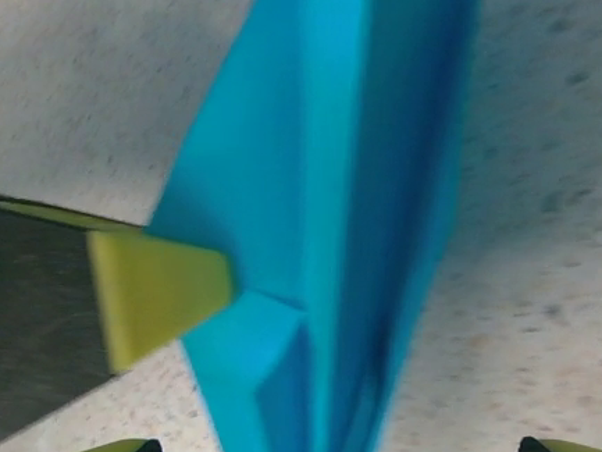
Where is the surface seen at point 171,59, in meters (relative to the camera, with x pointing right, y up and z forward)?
(-0.066, 0.086, 0.292)

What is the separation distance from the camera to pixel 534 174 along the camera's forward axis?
161mm

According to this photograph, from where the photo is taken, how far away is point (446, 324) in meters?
0.18

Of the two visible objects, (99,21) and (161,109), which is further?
(99,21)

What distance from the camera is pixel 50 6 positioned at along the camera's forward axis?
1.286 ft

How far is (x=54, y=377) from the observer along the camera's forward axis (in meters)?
0.13

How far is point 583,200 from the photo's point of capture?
151mm

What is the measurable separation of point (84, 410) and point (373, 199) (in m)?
0.27

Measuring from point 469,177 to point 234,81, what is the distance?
8.0 cm

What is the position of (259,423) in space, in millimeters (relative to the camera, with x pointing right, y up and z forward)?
(-11, -51, 139)

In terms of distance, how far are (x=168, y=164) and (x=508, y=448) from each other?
0.682 ft

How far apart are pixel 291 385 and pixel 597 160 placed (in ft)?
0.35

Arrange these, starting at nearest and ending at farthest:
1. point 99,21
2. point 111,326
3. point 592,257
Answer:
point 111,326, point 592,257, point 99,21

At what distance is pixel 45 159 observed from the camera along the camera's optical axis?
1.257 feet

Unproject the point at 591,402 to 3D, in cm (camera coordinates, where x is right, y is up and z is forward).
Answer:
(8.1, -4.9, 14.4)

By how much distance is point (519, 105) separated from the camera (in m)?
0.17

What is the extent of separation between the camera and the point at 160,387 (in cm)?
27.8

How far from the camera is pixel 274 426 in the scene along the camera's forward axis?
139 millimetres

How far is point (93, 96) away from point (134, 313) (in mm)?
251

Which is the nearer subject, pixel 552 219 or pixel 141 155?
pixel 552 219

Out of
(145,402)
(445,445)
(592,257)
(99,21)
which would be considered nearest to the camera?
(592,257)

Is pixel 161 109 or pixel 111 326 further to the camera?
pixel 161 109

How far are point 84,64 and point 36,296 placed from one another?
0.27 m
